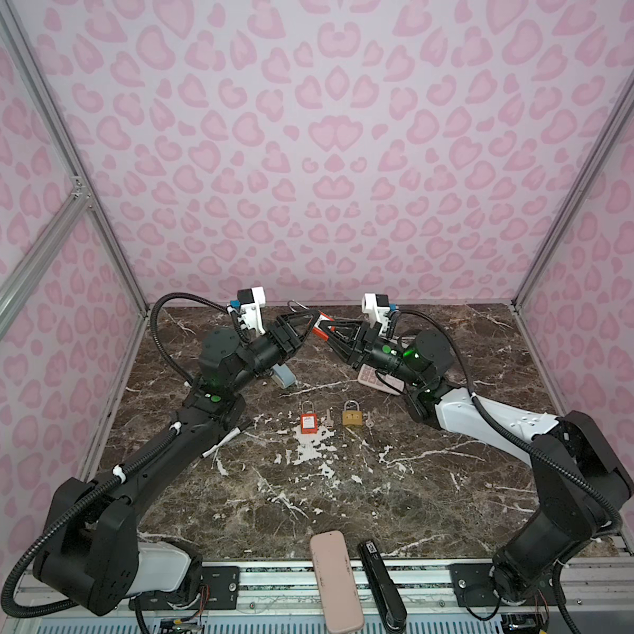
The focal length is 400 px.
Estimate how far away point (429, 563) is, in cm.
77.6
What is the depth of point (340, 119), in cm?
86.5
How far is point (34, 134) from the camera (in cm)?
80.2
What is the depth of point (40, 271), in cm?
77.2
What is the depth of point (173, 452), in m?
0.51
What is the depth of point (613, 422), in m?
0.91
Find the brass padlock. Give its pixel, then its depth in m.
(355, 418), 0.967 m
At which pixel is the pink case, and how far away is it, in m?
(339, 600), 0.713 m
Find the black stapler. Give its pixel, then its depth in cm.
(392, 611), 68.6 cm
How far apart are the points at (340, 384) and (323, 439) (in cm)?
16.0
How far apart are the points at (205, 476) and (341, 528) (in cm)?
31.9
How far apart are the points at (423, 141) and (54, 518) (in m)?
0.96
